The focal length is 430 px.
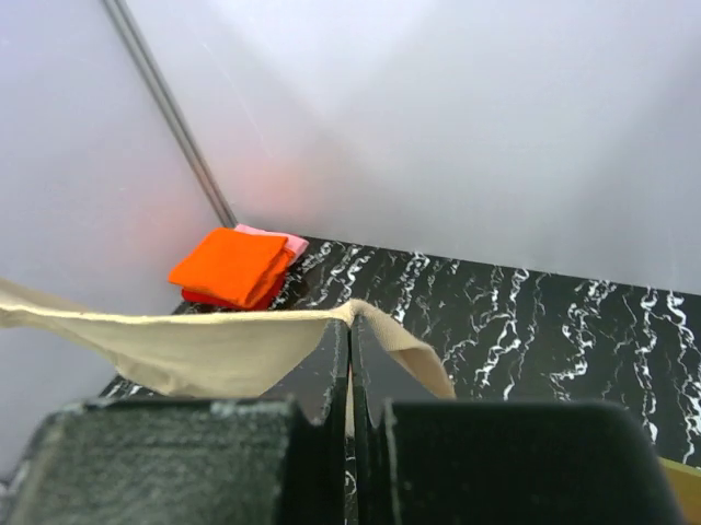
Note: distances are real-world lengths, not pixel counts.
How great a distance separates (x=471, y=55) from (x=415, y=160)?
0.213 metres

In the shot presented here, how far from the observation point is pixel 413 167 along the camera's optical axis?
80.2 cm

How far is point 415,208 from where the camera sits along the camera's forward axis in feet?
2.869

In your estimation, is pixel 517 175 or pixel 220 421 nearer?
pixel 220 421

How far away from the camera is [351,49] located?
0.686 meters

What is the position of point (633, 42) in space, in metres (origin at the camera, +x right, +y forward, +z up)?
(0.341, 0.518, 0.275)

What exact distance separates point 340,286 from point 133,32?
662 mm

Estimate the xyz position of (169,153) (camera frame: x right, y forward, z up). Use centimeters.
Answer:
(-43.2, 99.3, 26.5)

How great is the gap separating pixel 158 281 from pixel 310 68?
2.022 ft

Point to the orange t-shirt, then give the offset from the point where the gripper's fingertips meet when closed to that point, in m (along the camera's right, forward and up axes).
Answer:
(232, 265), offset (-0.266, 0.792, 0.024)

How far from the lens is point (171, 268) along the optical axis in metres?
1.053

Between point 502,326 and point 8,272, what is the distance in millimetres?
886

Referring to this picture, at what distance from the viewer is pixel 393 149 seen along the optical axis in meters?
0.790

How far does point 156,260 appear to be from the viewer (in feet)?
3.319

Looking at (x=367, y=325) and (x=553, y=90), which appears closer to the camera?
(x=367, y=325)

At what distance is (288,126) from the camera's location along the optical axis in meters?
0.858

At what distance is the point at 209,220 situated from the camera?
1.135m

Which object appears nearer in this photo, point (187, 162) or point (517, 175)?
point (517, 175)

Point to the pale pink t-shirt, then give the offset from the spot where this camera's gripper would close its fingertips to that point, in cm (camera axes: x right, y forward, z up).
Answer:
(298,244), offset (-13.0, 85.6, 7.3)
